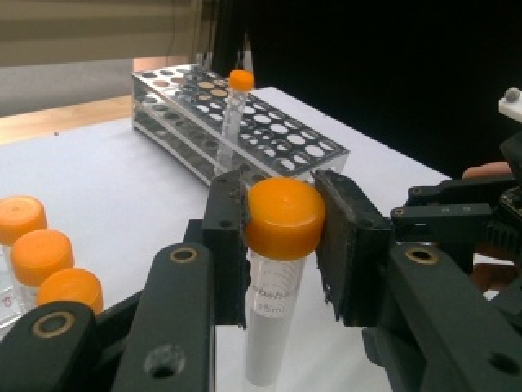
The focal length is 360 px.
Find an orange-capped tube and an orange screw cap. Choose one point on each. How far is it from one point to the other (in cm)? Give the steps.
Orange-capped tube: pixel (74, 285), depth ≈ 12.3 cm
Orange screw cap: pixel (15, 216), depth ≈ 14.4 cm
Offset across the image ≈ 4.1 cm
Depth offset = 14.4 - 12.3 = 2.1 cm
Straight-line distance = sqrt(offset across the image^2 + depth offset^2) = sqrt(4.1^2 + 2.1^2) = 4.6 cm
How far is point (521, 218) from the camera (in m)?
0.169
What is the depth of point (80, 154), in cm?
39.1
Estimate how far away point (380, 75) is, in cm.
114.0
